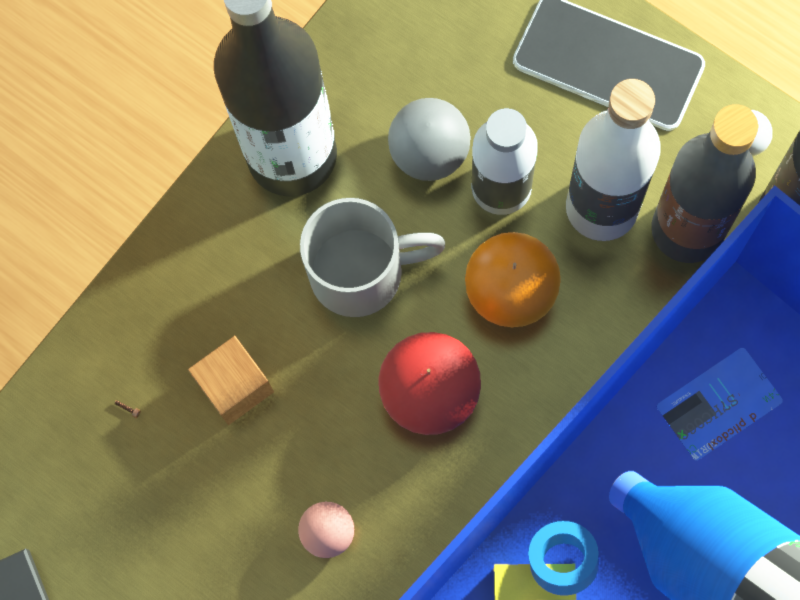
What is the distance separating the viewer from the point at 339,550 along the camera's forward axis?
121.5 cm

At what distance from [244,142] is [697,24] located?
1.090m

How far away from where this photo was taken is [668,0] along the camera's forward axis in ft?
7.091

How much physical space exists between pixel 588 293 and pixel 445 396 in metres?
0.167

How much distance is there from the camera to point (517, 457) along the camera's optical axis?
1258mm

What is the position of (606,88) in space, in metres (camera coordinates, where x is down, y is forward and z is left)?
(-0.176, 1.326, -0.172)

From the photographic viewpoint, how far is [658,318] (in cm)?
110.8

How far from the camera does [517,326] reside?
1253 millimetres

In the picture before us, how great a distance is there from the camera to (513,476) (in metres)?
1.084

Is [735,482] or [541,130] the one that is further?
[541,130]

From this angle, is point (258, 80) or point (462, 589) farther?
point (462, 589)

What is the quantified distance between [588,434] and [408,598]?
0.844ft

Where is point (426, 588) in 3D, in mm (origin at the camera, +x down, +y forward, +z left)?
(201, 1112, -18)

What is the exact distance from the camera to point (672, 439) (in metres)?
1.254

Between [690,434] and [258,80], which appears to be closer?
[258,80]

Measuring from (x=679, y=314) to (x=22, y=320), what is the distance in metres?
1.121

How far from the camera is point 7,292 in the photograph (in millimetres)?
2087

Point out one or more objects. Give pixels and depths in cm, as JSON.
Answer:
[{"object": "block", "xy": [231, 380], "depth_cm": 123.5}, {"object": "bottle", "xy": [614, 164], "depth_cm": 114.9}]
